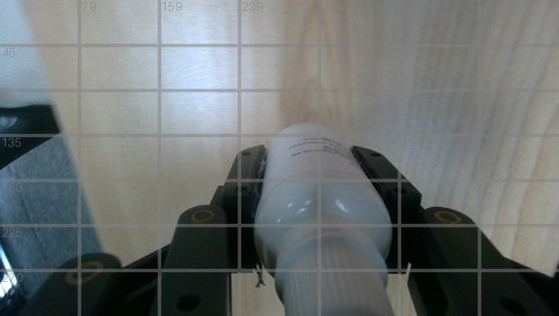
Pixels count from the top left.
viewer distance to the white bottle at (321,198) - 6.9 cm
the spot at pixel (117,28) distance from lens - 12.3 cm
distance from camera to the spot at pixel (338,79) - 12.9 cm
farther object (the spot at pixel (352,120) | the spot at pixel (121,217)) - the spot at pixel (121,217)
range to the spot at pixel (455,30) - 12.0 cm
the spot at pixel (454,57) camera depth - 12.4 cm
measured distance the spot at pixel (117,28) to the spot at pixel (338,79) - 9.9 cm
